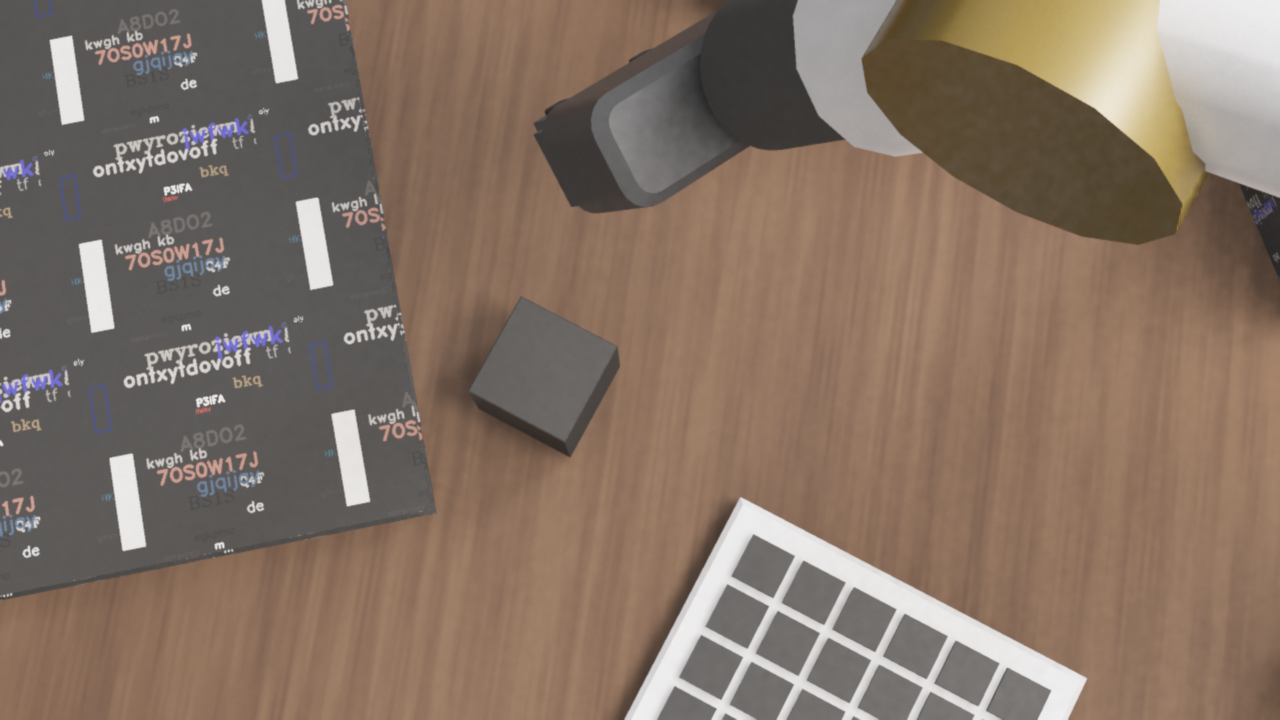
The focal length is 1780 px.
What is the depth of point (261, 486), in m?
0.608
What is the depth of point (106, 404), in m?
0.614
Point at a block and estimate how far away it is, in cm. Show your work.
Pixel: (545, 376)
Edge pixels: (492, 347), (598, 405)
Size in pixels = sqrt((598 - 492)**2 + (405 - 347)**2) = 121 px
Real size ~ 4.1 cm
Depth = focal length * real size / size in pixels = 1780 * 4.1 / 121 = 60.3 cm
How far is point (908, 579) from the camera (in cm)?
61.2
